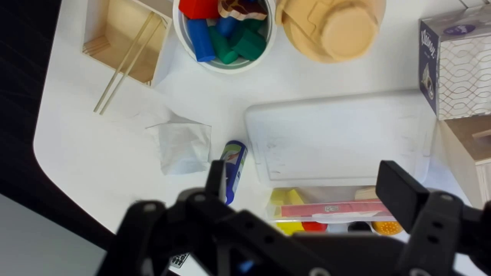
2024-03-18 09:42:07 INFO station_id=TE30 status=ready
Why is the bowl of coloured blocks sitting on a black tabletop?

It isn't; the tabletop is white.

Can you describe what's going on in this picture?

A white table is seen from above, with black gripper parts in the foreground. On it are a bowl of coloured blocks, a wooden box with thin sticks across it, a clear plastic packet, a blue tube-like item and a large translucent container. A tissue box and some tan items sit along the far side.

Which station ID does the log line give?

TE30

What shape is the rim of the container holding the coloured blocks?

Round

